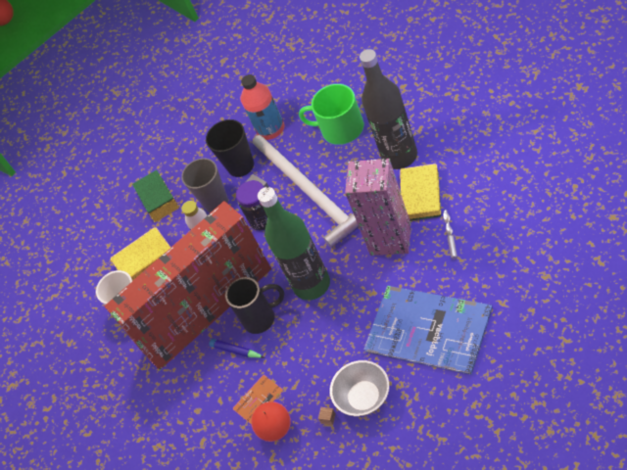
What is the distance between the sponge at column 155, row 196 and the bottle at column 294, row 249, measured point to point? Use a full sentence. Going straight from the sponge at column 155, row 196 to the bottle at column 294, row 249 covers 46 centimeters.
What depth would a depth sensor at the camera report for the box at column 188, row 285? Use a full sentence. The range from the camera to the box at column 188, row 285 is 201 centimeters.
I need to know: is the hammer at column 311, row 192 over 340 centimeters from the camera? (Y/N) N.
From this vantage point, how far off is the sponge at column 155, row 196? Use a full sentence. The sponge at column 155, row 196 lies at roughly 228 centimeters from the camera.
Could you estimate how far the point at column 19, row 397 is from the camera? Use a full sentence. The z-distance from the camera to the point at column 19, row 397 is 214 centimeters.
